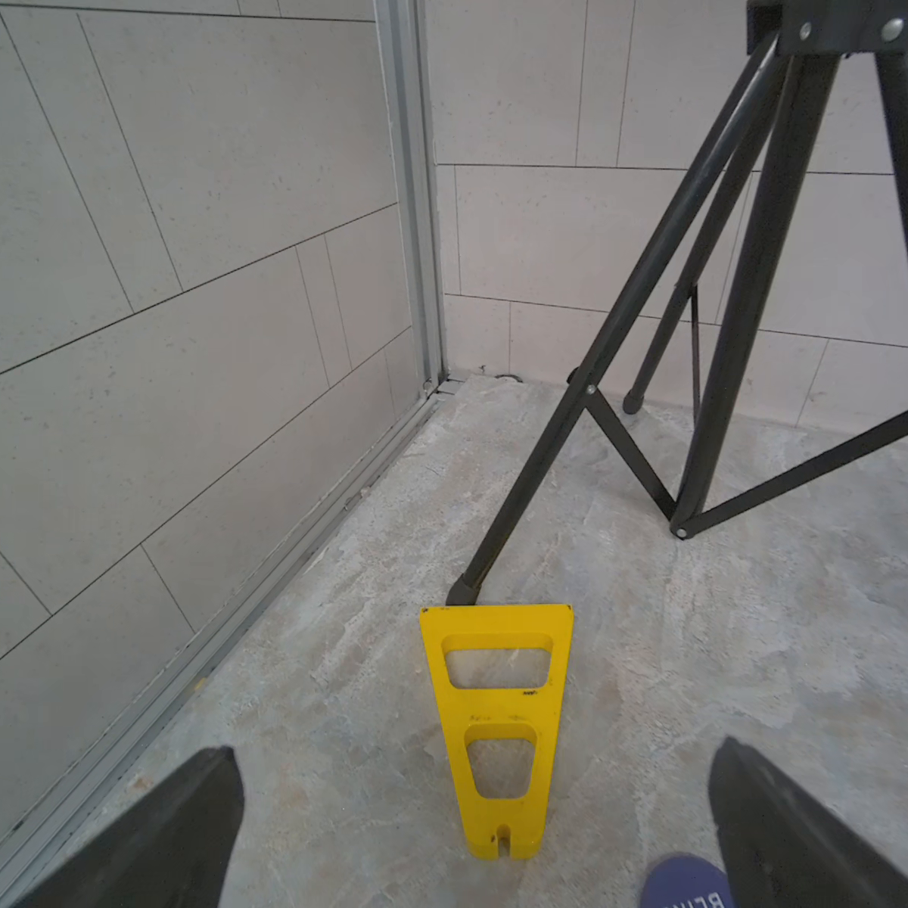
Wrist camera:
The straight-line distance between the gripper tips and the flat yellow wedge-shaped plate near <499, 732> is 18.4 cm.
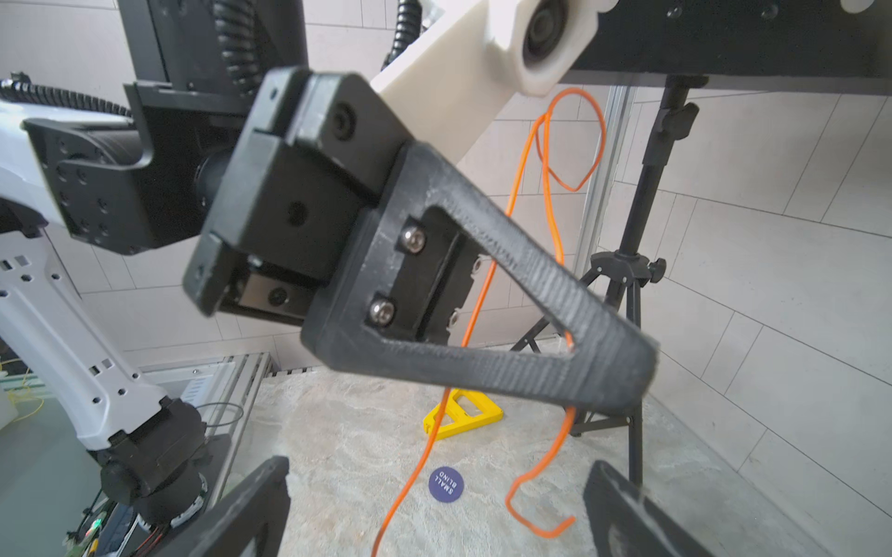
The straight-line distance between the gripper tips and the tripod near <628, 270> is 35.6 cm.
